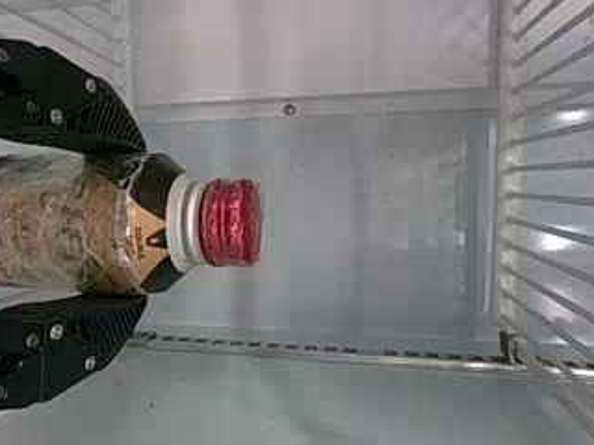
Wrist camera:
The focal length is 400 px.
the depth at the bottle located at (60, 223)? Roughly 16.2 cm from the viewpoint.
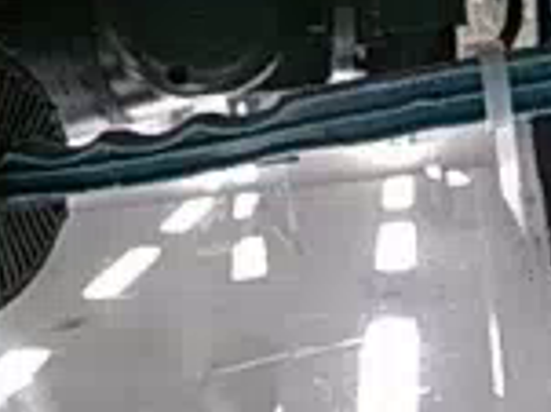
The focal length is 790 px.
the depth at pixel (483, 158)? Roughly 51.1 cm from the viewpoint.
